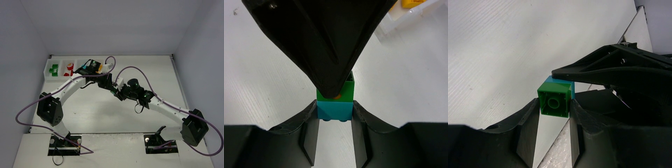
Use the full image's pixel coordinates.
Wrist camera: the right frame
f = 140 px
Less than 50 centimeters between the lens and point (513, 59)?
yep
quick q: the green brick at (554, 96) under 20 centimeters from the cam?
yep
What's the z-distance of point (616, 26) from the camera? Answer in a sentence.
The camera is separated from point (616, 26) by 48.2 centimeters.
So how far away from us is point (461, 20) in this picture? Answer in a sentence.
From the lens, point (461, 20) is about 21.6 centimeters away.
